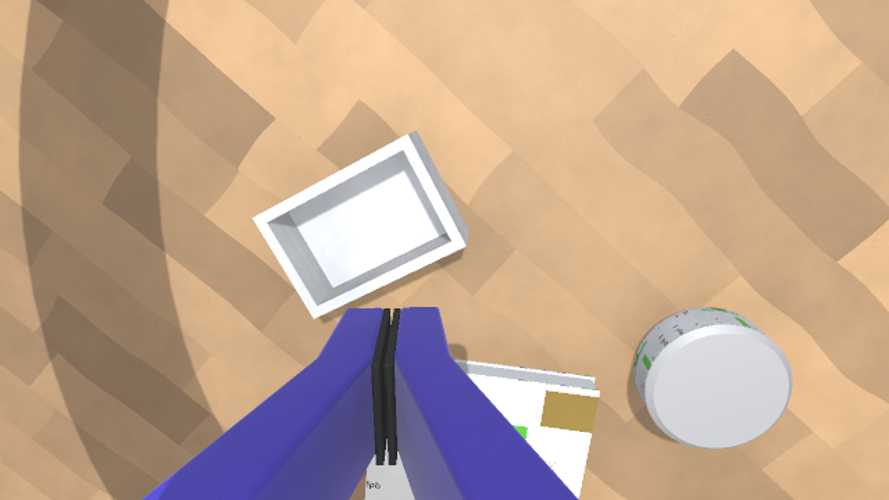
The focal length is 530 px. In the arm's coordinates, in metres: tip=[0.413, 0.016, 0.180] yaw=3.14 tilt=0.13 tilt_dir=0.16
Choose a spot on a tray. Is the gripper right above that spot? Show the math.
Tray: at (364, 225)
Spot straight below the gripper: (448, 216)
Error right in the picture ≈ -0.057 m
Error up in the picture ≈ -0.014 m
Picture right, in the arm's axes = (cos(yaw), sin(yaw)) = (cos(3.14), sin(3.14)) = (-1.000, 0.002)
Picture up, in the arm's axes = (-sin(yaw), cos(yaw)) = (-0.002, -1.000)
Move = error right × picture right + error up × picture up = -0.057 × (-1.000, 0.002) + (-0.014) × (-0.002, -1.000) = (0.057, 0.014) m
Target = tip + move = (0.413, 0.016) + (0.057, 0.014) = (0.470, 0.030) m
Distance to move = √(0.057² + 0.014²) = 0.059 m
Lined up (within 0.02 m)? 0.059 ≥ 0.02, so no
